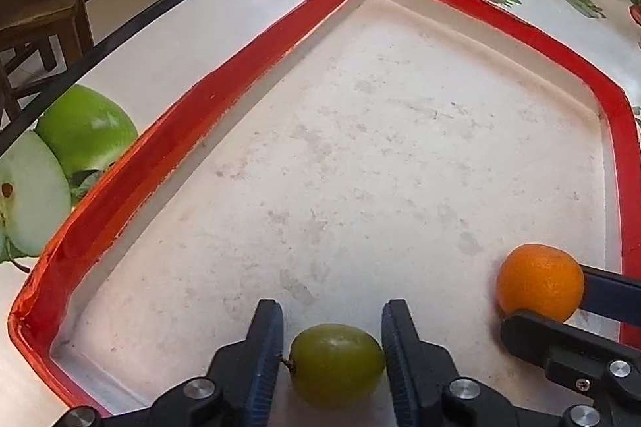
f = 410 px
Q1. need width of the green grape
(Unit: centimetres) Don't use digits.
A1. Three centimetres.

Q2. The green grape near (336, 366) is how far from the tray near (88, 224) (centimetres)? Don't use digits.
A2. Nine centimetres.

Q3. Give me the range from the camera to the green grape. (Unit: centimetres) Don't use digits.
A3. Ten centimetres.

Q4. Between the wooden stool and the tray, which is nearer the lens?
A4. The tray.

